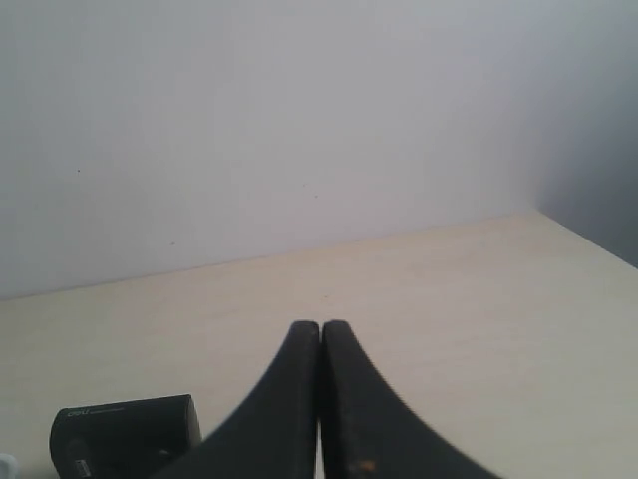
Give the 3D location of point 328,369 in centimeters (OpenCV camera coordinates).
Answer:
(0.2, 2.9, 9.4)

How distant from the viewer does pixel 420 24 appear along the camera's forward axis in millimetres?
572

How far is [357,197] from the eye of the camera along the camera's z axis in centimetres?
66.4

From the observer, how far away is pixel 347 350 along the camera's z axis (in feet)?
0.325

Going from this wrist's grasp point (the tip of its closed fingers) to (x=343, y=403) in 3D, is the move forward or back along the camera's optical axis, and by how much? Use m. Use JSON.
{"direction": "back", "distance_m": 0.040}

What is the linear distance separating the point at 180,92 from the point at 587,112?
518mm

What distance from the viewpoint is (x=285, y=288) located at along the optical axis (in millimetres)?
593

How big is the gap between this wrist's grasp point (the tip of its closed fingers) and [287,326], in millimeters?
408

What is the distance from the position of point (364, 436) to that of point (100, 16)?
23.15 inches

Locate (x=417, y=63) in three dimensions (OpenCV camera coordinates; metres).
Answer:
(0.119, -0.188, 0.593)

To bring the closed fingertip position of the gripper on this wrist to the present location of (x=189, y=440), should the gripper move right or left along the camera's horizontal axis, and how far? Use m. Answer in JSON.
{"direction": "left", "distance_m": 0.084}

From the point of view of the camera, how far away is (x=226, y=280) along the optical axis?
2.074ft

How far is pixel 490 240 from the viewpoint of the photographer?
64.3 cm

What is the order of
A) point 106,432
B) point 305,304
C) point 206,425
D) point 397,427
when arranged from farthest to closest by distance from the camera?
point 305,304 > point 206,425 > point 106,432 > point 397,427

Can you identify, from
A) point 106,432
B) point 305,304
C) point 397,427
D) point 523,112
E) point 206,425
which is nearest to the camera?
point 397,427

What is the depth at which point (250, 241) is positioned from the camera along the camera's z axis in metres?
0.677

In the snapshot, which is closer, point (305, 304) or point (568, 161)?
point (305, 304)

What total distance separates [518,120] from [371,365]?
0.619 m

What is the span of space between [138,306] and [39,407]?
168mm

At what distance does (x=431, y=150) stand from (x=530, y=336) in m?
0.279

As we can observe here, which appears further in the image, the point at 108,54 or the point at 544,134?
the point at 544,134

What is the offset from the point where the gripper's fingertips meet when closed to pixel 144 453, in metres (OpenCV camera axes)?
(-0.112, 0.115, 0.197)

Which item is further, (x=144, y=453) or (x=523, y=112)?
(x=523, y=112)

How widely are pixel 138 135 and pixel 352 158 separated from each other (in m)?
0.268

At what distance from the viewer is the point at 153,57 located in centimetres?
56.9

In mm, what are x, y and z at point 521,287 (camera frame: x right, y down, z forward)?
(219, 73, 532)

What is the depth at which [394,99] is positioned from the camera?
61.1 centimetres
